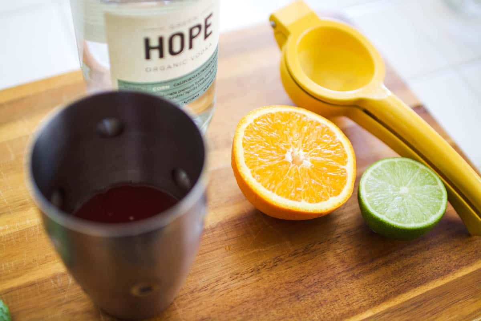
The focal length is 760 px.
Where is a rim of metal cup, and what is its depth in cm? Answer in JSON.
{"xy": [107, 226], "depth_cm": 32.7}
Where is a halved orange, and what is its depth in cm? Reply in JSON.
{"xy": [292, 162], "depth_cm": 44.1}
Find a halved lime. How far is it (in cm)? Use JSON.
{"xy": [401, 198], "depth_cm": 44.1}
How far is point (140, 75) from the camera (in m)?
0.41
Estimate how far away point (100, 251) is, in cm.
33.0
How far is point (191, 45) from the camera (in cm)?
40.6
